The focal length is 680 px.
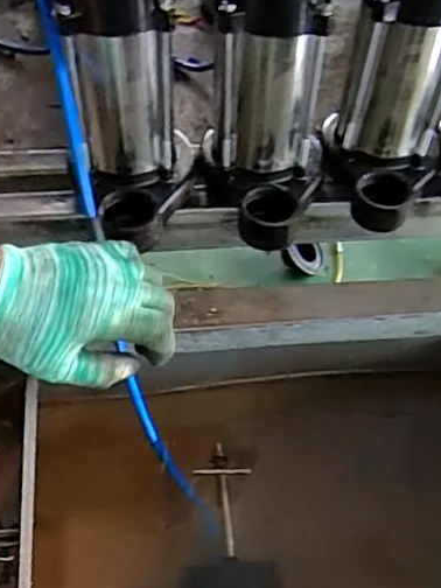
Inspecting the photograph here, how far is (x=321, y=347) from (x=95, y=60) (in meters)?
0.304

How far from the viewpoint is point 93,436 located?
637 millimetres

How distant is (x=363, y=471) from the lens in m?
0.723

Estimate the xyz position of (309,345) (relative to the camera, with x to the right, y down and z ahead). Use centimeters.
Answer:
(8.2, 4.8, 61.8)

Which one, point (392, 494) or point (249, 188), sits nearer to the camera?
point (249, 188)

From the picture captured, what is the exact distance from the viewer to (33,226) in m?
0.654

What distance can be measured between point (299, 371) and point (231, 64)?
280 millimetres

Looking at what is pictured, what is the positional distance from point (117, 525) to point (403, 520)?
1.059 ft

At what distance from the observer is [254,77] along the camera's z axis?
0.596 meters

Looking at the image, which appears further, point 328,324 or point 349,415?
point 349,415

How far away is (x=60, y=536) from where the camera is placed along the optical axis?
2.021 ft

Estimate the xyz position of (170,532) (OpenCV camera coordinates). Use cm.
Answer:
(-4.6, 22.1, 61.4)

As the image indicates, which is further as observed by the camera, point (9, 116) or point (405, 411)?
point (9, 116)

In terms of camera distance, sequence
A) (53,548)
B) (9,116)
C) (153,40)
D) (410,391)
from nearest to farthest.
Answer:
(153,40), (53,548), (410,391), (9,116)

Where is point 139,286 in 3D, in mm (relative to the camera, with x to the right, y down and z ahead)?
(-58, -4, 498)

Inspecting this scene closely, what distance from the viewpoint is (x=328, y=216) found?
2.289 feet

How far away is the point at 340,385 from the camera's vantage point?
2.217 ft

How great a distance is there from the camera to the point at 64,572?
1.973 feet

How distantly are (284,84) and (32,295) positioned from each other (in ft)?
0.920

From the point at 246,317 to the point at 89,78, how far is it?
0.232m

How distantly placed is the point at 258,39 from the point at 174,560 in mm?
448

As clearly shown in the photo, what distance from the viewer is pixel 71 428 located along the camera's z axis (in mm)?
638

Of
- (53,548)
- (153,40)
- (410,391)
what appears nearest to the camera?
(153,40)
